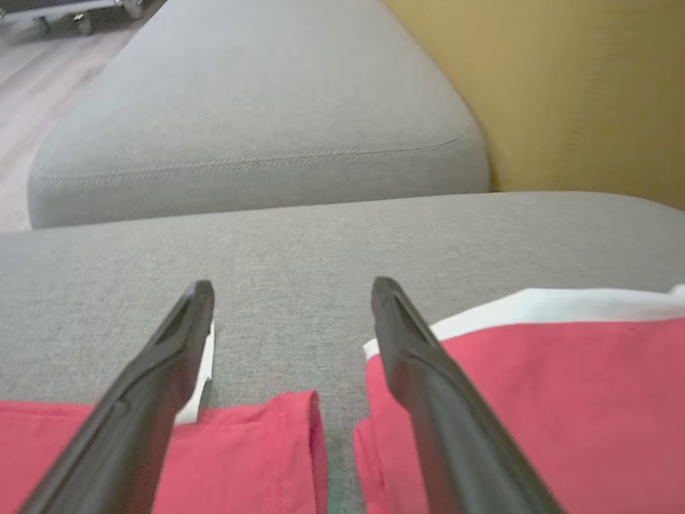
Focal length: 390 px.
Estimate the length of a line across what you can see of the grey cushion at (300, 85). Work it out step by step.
Physical span: about 48.8 cm
Edges: (75, 104), (443, 74)
Span in the image = sqrt((443 - 75)^2 + (104 - 74)^2) = 369 px
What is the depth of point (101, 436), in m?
0.064
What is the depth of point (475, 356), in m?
0.146
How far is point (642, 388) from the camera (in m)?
0.133
